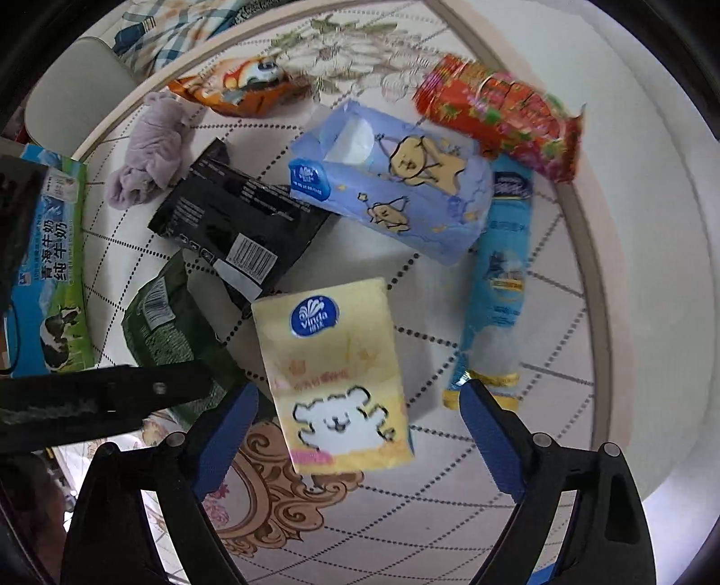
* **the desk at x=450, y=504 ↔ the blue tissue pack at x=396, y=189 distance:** 19.2 centimetres
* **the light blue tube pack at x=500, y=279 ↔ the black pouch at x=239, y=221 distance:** 14.8 centimetres
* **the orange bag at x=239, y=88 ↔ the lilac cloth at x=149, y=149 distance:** 9.0 centimetres
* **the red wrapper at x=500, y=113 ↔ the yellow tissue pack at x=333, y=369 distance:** 17.0 centimetres
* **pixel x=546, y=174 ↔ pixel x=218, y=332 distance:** 22.3 centimetres
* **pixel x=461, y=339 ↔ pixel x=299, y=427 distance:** 9.4 centimetres
